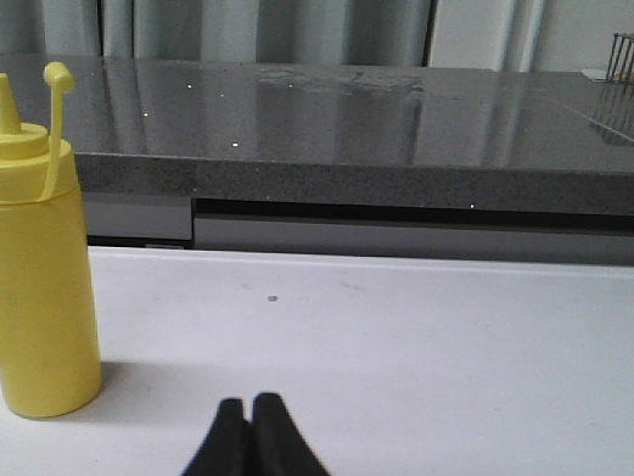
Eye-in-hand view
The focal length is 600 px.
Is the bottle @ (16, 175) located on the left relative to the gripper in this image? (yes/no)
Yes
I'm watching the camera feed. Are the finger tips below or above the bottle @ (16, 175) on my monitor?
The finger tips appear below the bottle @ (16, 175) in the frame.
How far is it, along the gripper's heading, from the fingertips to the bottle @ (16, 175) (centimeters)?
The bottle @ (16, 175): 20.1 centimeters.
